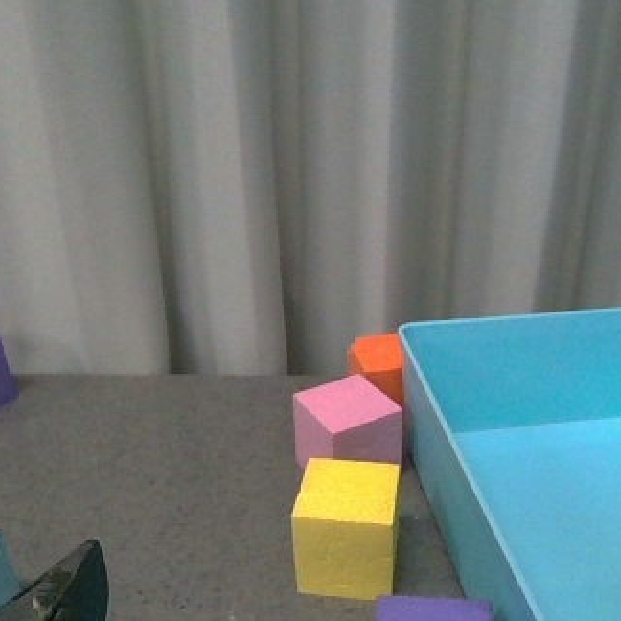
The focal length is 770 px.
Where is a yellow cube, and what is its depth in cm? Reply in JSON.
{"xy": [344, 520], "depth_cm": 42.3}
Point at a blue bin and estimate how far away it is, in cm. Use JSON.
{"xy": [602, 453], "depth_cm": 58.4}
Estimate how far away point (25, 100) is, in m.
0.577
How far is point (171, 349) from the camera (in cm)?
72.2
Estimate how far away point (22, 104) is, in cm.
58.1
